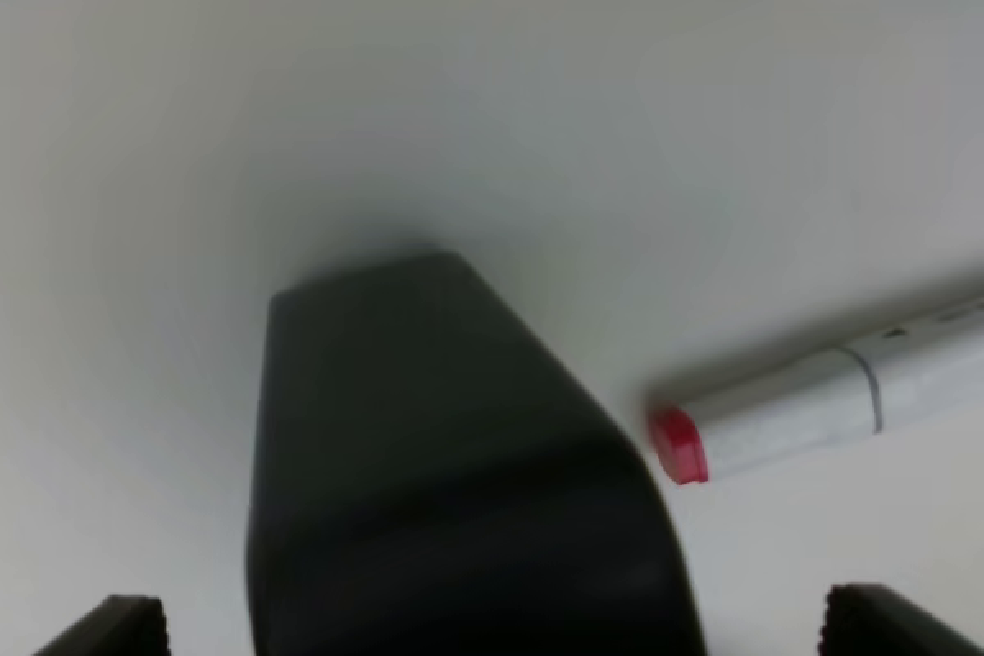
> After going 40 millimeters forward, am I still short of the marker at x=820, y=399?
yes
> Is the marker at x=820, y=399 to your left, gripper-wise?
no
